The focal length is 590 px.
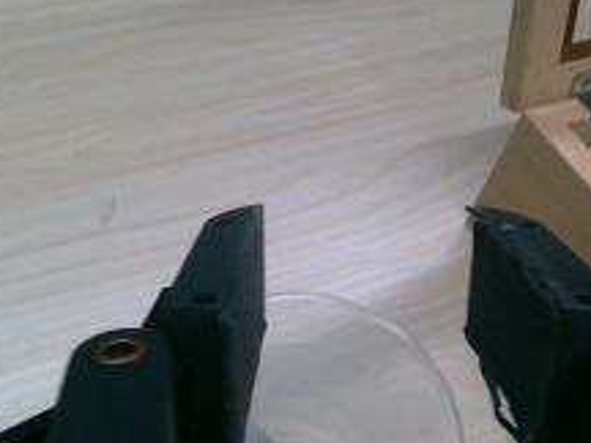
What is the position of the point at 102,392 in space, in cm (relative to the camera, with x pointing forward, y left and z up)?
(6.3, 2.0, -1.8)

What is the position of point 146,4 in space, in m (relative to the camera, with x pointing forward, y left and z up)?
(0.380, 0.094, 0.138)

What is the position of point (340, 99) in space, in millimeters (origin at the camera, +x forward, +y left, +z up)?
(341, -26, 70)

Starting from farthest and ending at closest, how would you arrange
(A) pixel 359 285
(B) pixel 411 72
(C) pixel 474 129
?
(B) pixel 411 72, (C) pixel 474 129, (A) pixel 359 285

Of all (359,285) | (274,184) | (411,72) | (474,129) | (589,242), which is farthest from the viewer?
(411,72)

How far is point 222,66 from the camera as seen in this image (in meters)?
0.350

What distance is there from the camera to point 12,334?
0.781 feet

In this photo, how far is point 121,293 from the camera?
25.3 cm

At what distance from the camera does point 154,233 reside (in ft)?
0.897

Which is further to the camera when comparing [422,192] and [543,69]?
[422,192]

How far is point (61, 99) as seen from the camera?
0.321m

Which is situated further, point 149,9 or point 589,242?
point 149,9

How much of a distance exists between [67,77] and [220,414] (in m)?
0.300

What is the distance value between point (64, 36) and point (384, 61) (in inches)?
7.55

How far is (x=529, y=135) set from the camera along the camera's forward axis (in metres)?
0.235

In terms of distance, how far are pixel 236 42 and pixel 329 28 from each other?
0.205ft

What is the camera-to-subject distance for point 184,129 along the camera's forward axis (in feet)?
1.032

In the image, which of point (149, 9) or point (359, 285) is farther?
point (149, 9)

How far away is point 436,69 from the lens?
36.6 centimetres

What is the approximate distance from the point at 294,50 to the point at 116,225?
16.1cm

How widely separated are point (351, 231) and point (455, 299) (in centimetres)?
5.8

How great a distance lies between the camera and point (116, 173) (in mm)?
293

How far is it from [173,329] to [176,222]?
207 mm
